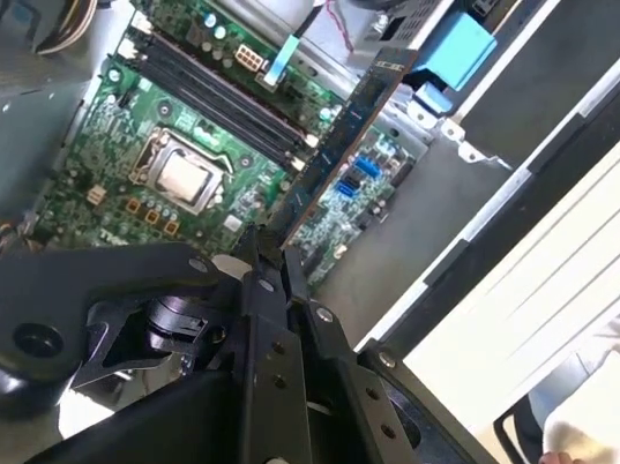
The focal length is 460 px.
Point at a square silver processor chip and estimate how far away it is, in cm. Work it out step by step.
Pixel: (177, 167)
Edge pixels: (144, 150), (217, 189)
Size in the image = sqrt((217 - 144)**2 + (189 - 150)**2) = 83 px
Actual size ~ 6.7 cm
Distance from the camera = focal length * actual size / size in the image = 460 * 6.7 / 83 = 37.1 cm
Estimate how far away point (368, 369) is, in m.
0.109
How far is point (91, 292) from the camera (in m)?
0.083
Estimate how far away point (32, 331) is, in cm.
7.1
